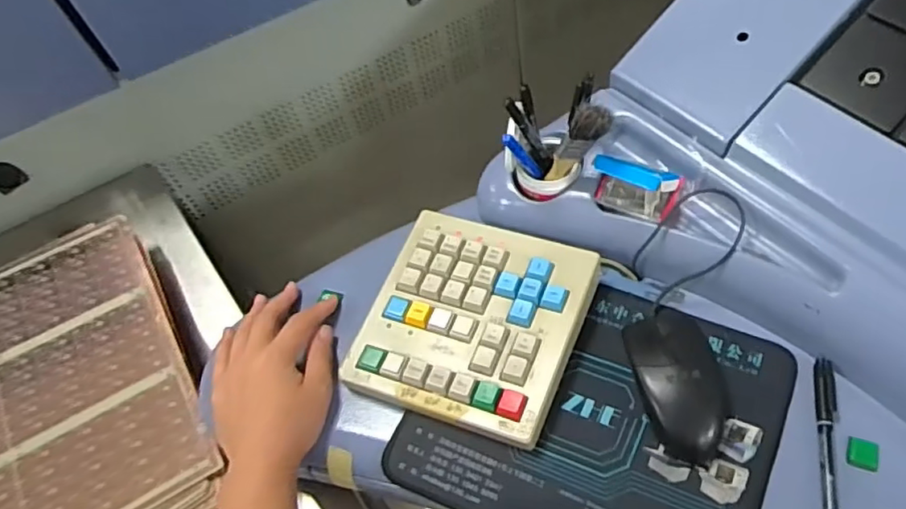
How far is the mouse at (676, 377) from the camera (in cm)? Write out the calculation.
Endpoints: (656, 308), (707, 464)
True span ~ 11.9 cm
Apparent span = sqrt((707 - 656)**2 + (464 - 308)**2) = 164 px
Focal length ~ 610 px
Distance = focal length * true span / apparent span = 610 * 11.9 / 164 = 44.3 cm
